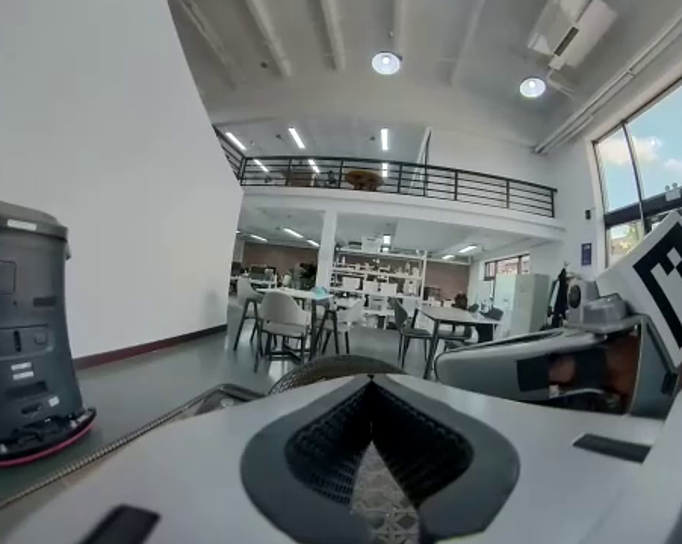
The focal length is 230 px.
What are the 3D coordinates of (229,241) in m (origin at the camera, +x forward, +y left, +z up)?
(2.961, 1.522, 0.411)

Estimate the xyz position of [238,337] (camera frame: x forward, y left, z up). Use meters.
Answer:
(2.421, 1.151, -0.730)

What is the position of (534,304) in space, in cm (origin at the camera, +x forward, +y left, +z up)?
(414.5, -442.3, -79.2)

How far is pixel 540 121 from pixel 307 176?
251.33 inches

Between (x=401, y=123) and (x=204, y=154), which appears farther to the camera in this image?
(x=401, y=123)

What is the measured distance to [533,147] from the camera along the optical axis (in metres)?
4.310

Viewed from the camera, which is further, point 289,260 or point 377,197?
point 289,260

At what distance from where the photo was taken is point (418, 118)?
15.409ft

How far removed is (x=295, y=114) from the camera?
510.3cm

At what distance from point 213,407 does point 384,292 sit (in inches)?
161.03

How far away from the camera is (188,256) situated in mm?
2228

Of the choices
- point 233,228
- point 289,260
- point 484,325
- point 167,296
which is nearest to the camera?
point 484,325

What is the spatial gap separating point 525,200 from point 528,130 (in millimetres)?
2066

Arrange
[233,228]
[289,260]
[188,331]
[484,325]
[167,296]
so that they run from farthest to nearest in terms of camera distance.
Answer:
[289,260] > [233,228] > [188,331] > [167,296] > [484,325]

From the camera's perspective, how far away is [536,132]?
414.9 cm

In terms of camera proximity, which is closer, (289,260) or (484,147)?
(484,147)

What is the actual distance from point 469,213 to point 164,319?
512.6 cm

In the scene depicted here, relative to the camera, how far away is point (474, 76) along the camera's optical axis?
3.644 m

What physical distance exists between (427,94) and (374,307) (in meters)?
5.295

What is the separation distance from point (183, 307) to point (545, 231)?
6.471 meters

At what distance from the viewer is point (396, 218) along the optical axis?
14.754 ft

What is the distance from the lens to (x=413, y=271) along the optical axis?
4510 mm

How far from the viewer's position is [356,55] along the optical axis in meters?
4.157
